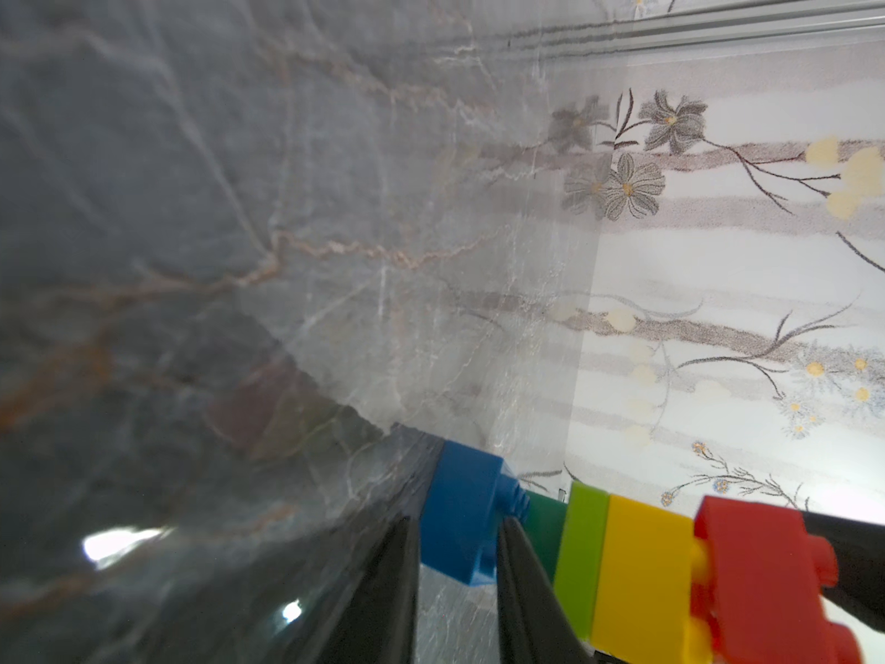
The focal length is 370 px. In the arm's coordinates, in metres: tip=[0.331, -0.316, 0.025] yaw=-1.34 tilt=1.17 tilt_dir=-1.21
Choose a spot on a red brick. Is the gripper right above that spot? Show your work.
Red brick: pixel (758, 580)
Spot straight below the gripper: (408, 521)
Error right in the image ≈ 0.016 m
Error up in the image ≈ 0.001 m
Image right, in the arm's axes = (cos(yaw), sin(yaw)) = (cos(-1.34), sin(-1.34)) = (0.229, -0.973)
Image up, in the arm's axes = (-sin(yaw), cos(yaw)) = (0.973, 0.229)
Move = error right × image right + error up × image up = 0.016 × (0.229, -0.973) + 0.001 × (0.973, 0.229) = (0.005, -0.015) m
Goal = tip + move = (0.331, -0.316) + (0.005, -0.015) = (0.336, -0.331) m
Length of the move = √(0.005² + (-0.015)²) = 0.016 m
Lined up (within 0.02 m)? 0.016 < 0.02, so yes
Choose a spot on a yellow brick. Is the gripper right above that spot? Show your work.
Yellow brick: pixel (643, 575)
Spot straight below the gripper: (408, 521)
Error right in the image ≈ 0.010 m
Error up in the image ≈ -0.001 m
Image right, in the arm's axes = (cos(yaw), sin(yaw)) = (cos(-1.34), sin(-1.34)) = (0.229, -0.973)
Image up, in the arm's axes = (-sin(yaw), cos(yaw)) = (0.973, 0.229)
Move = error right × image right + error up × image up = 0.010 × (0.229, -0.973) + (-0.001) × (0.973, 0.229) = (0.001, -0.010) m
Goal = tip + move = (0.331, -0.316) + (0.001, -0.010) = (0.332, -0.326) m
Length of the move = √(0.001² + (-0.010)²) = 0.010 m
Lined up (within 0.02 m)? 0.010 < 0.02, so yes
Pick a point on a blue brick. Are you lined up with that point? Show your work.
Blue brick: pixel (459, 494)
Spot straight below the gripper: (408, 521)
Error right in the image ≈ 0.013 m
Error up in the image ≈ 0.001 m
Image right, in the arm's axes = (cos(yaw), sin(yaw)) = (cos(-1.34), sin(-1.34)) = (0.229, -0.973)
Image up, in the arm's axes = (-sin(yaw), cos(yaw)) = (0.973, 0.229)
Move = error right × image right + error up × image up = 0.013 × (0.229, -0.973) + 0.001 × (0.973, 0.229) = (0.004, -0.012) m
Goal = tip + move = (0.331, -0.316) + (0.004, -0.012) = (0.335, -0.328) m
Length of the move = √(0.004² + (-0.012)²) = 0.013 m
Lined up (within 0.02 m)? 0.013 < 0.02, so yes
